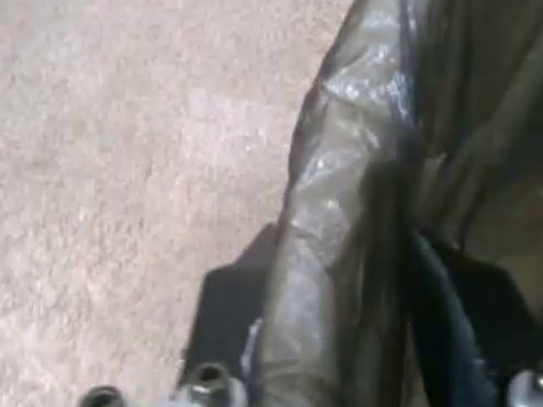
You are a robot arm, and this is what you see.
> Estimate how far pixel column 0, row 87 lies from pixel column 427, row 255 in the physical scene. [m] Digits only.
0.346
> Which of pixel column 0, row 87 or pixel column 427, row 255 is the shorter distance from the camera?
pixel column 427, row 255
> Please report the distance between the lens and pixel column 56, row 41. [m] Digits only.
0.391
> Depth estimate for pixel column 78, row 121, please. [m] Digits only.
0.363
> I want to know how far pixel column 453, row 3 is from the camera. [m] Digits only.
0.135
